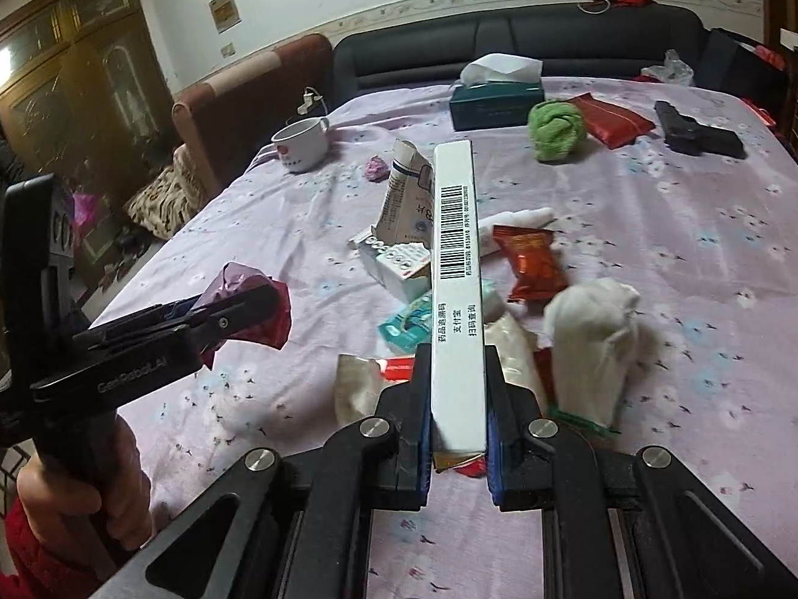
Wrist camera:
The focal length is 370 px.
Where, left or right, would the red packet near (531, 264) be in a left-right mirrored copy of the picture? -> left
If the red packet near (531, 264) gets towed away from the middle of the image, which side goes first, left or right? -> right
